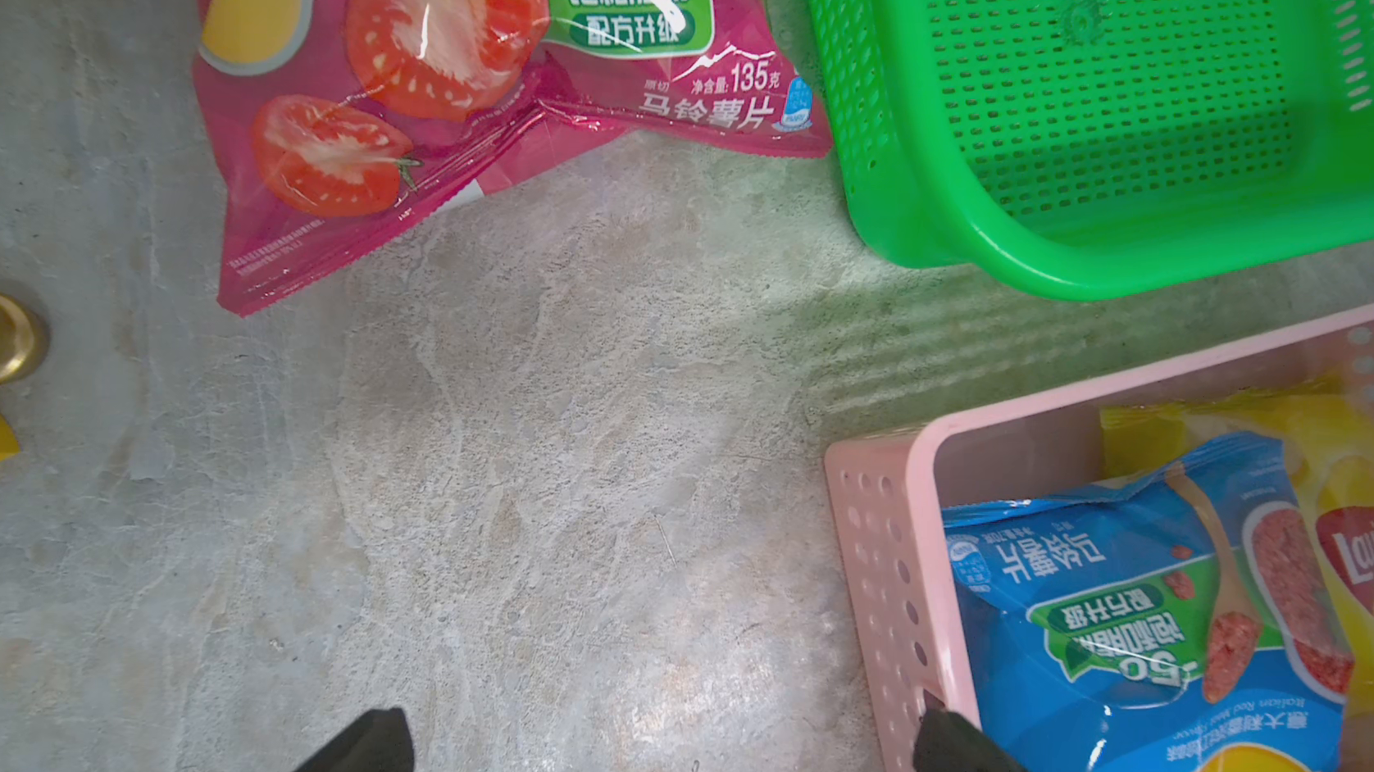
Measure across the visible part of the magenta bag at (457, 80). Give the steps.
True span ≈ 16.3 cm
Edge pixels: (202, 109), (775, 46)
Span in pixels = √((775 − 202)² + (109 − 46)²) = 576 px
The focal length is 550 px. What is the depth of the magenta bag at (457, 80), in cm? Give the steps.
Depth = focal length × true span / span in pixels = 550 × 16.3 / 576 = 15.6 cm
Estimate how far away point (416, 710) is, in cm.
21.7
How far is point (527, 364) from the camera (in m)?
0.229
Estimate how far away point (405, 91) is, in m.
0.149
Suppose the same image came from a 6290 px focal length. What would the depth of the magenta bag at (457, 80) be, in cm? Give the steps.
Depth = focal length × true span / span in pixels = 6290 × 16.3 / 576 = 178.0 cm
